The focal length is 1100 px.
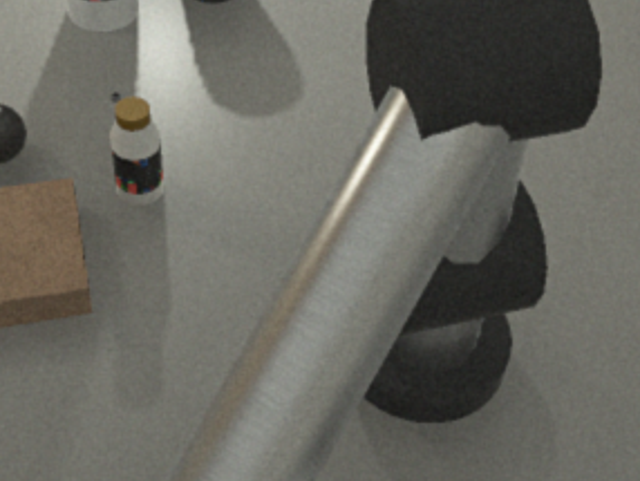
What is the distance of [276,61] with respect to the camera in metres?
1.151

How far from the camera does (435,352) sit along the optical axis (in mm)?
854

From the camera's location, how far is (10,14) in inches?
46.24

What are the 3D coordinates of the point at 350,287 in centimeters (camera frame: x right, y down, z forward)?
(1.8, 2.8, 64.9)

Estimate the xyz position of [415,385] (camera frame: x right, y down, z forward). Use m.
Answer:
(0.074, 0.114, 0.864)

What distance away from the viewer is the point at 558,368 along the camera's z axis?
0.924 meters

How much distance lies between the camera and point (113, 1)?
44.85 inches

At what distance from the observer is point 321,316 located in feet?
2.132

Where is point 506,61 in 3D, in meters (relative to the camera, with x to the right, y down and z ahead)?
(0.110, -0.105, 0.644)

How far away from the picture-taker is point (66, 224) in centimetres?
94.7

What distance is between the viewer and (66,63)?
113.0 cm

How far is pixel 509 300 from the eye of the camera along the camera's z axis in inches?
31.44
